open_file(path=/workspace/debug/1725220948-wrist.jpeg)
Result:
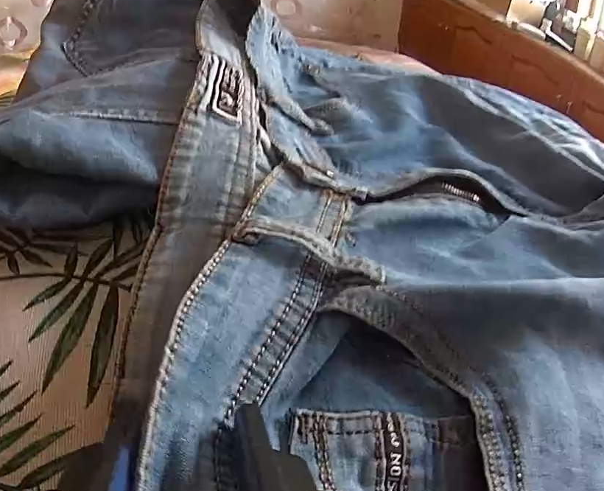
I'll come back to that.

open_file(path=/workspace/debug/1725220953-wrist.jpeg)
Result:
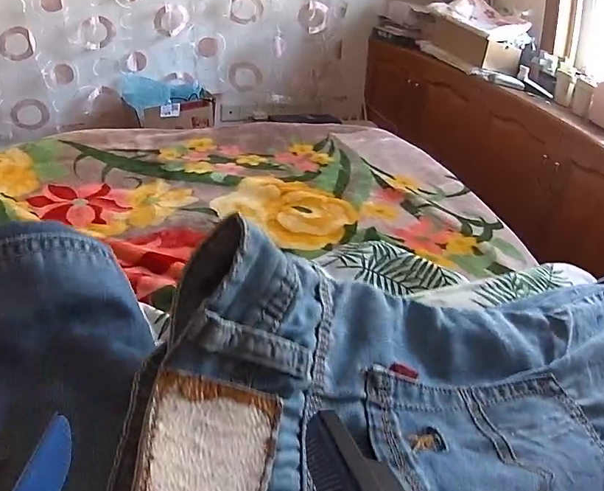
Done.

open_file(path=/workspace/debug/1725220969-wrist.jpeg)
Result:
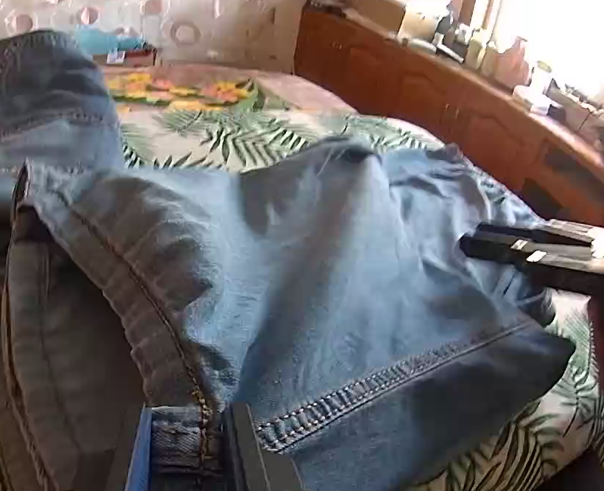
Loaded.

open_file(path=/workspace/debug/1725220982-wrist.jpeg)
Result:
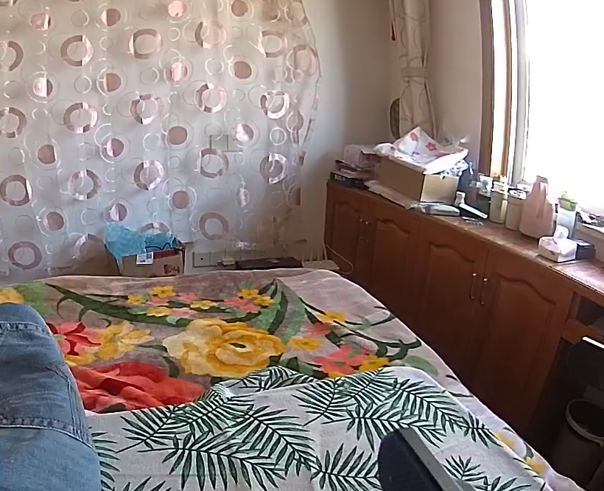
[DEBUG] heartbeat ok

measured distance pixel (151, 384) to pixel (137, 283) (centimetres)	55.8
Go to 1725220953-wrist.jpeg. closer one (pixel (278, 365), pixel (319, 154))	pixel (278, 365)
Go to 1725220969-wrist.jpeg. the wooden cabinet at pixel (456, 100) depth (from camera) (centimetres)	163.4
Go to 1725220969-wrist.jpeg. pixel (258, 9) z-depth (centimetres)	204.5
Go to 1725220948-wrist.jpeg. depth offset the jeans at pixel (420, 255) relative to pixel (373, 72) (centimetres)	-18.6
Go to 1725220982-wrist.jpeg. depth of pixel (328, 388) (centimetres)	54.5
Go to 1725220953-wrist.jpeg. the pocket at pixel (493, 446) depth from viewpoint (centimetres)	19.9
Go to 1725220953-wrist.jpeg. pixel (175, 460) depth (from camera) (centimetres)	13.5
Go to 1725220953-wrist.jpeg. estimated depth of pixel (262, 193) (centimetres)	100.3
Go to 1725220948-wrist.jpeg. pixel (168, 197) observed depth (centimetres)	17.6
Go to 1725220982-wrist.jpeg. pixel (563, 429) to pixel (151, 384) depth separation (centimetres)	46.5
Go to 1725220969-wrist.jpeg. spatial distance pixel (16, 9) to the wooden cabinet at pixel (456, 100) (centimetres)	181.3
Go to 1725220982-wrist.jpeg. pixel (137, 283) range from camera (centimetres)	139.8
